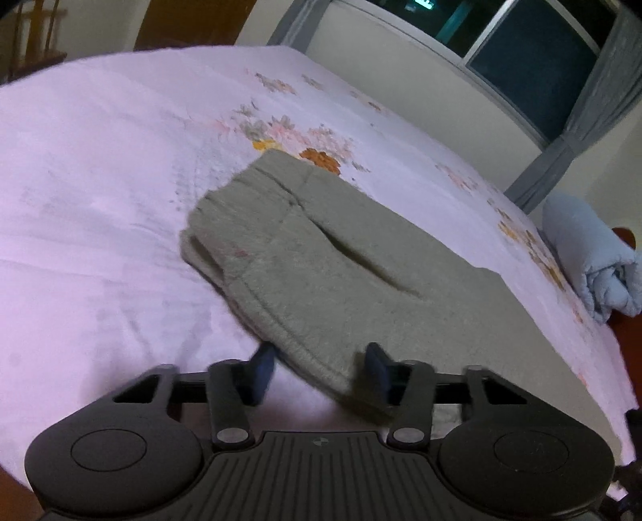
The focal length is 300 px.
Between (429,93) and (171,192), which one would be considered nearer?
(171,192)

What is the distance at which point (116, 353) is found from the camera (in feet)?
0.36

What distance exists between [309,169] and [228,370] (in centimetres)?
20.1

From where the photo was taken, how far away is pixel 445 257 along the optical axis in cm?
29.6

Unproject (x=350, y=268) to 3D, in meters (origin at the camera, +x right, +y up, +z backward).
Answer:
(0.020, 0.007, -0.198)

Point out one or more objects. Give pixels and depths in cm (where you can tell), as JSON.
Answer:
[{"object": "dark window", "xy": [534, 52]}, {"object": "pink floral sheet", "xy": [100, 192], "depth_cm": 15.8}, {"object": "rolled light-blue blanket", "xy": [590, 257]}]

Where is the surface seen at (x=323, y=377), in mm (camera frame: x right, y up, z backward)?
(1, -49, -143)

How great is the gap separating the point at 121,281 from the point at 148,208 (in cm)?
6.5

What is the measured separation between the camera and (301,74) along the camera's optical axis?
0.72 metres

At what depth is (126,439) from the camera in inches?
2.02

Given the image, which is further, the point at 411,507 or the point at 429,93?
the point at 429,93

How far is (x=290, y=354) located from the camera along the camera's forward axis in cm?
14.5

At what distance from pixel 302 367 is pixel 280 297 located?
0.04 m

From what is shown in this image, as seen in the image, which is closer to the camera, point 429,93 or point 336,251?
point 336,251

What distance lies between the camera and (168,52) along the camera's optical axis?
1.304 feet

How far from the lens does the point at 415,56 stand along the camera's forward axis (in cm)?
124.0

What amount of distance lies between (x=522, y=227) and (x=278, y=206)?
1.05 meters

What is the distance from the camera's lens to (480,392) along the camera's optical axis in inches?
3.02
